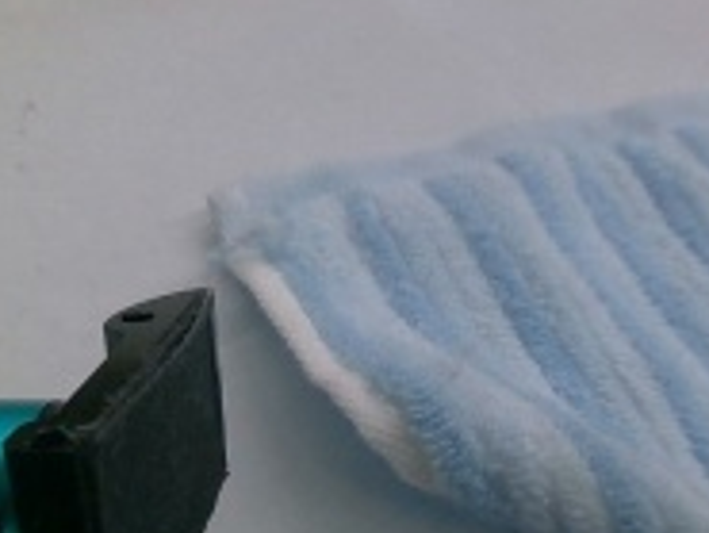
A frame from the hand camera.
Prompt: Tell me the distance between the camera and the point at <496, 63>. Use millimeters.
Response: 224

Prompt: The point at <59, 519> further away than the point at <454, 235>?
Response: No

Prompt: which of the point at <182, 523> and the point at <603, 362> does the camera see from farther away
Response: point at <603, 362>

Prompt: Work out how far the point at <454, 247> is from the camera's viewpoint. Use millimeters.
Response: 167

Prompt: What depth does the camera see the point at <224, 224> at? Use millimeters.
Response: 164

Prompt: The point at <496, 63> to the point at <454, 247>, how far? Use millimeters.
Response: 78

